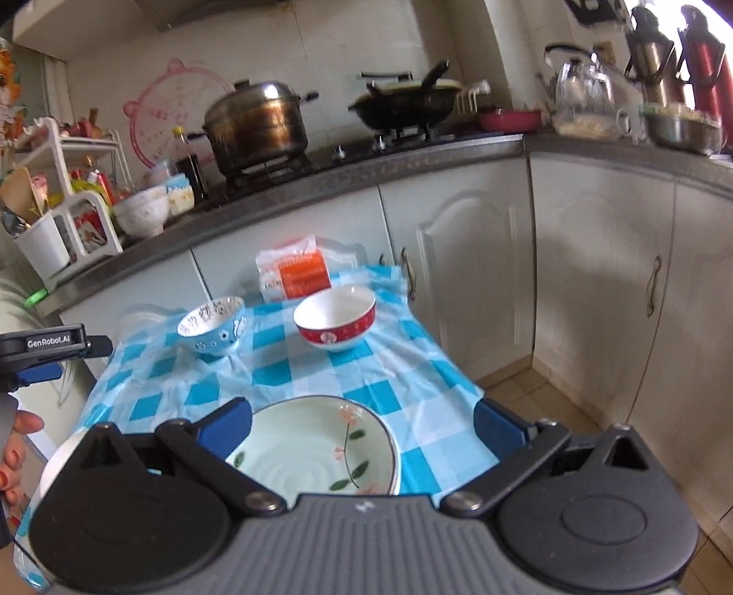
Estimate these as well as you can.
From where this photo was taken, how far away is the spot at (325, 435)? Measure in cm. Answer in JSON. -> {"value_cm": 27.4}
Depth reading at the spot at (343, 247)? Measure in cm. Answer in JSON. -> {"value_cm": 65.9}
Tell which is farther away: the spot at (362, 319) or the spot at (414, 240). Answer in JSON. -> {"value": "spot at (414, 240)"}
